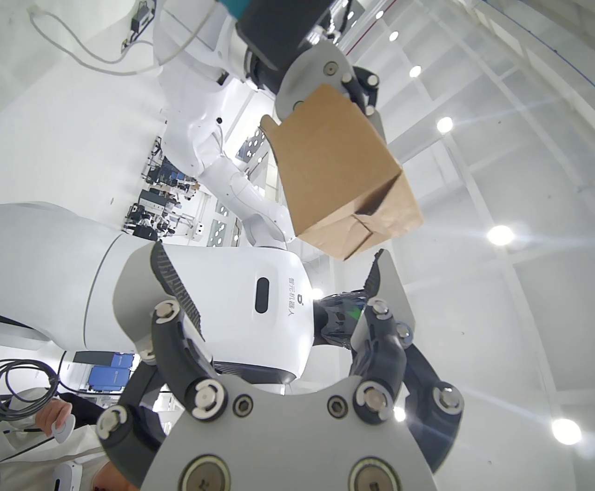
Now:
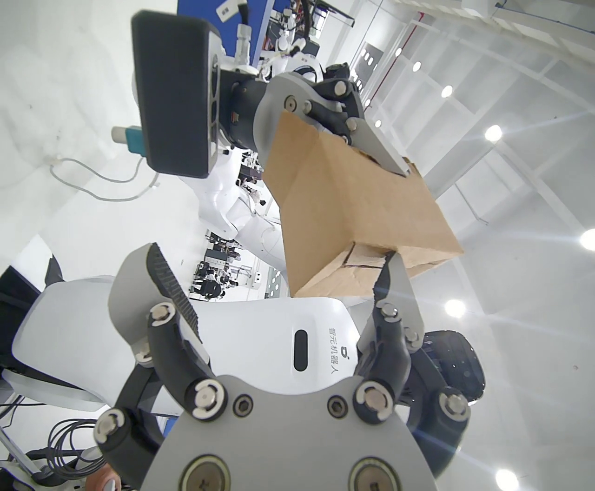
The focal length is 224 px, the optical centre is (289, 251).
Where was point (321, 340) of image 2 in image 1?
[282, 288]
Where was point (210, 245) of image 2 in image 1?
[146, 186]
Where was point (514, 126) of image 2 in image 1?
[464, 120]
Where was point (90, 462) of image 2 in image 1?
[31, 403]
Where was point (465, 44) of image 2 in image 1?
[442, 28]
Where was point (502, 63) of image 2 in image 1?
[470, 57]
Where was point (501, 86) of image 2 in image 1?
[463, 80]
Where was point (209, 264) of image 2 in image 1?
[145, 208]
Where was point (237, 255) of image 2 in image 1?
[176, 202]
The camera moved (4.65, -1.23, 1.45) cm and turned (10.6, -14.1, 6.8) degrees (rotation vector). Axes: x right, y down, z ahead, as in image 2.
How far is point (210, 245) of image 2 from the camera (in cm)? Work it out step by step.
In image 1: (146, 186)
Lens distortion: small
Without the rotation = (146, 186) rotated by (-10.6, 14.1, -6.8) degrees = (214, 246)
Parallax in x = 214 - 210 = 4 px, too small to triangulate
Estimated depth: about 667.7 cm
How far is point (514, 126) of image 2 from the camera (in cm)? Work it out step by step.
In image 1: (464, 120)
Lens distortion: too large to triangulate
Estimated depth: about 345.7 cm
